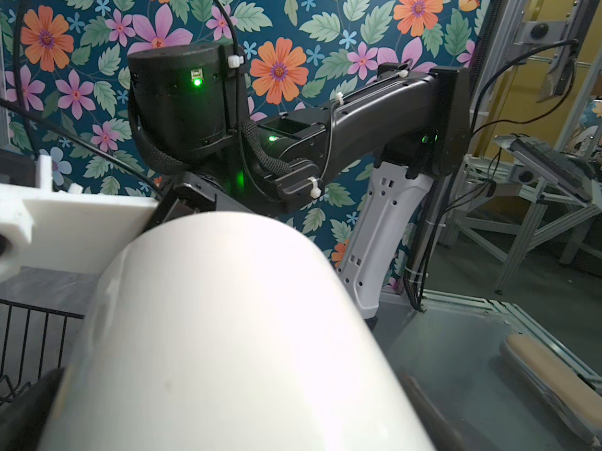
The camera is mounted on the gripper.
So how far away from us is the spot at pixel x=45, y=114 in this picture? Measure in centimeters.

61.6 cm

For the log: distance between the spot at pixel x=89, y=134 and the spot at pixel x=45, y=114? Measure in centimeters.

10.6 cm

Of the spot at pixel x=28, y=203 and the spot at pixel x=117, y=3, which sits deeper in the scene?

the spot at pixel x=117, y=3

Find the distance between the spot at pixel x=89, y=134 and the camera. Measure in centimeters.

64.8 cm

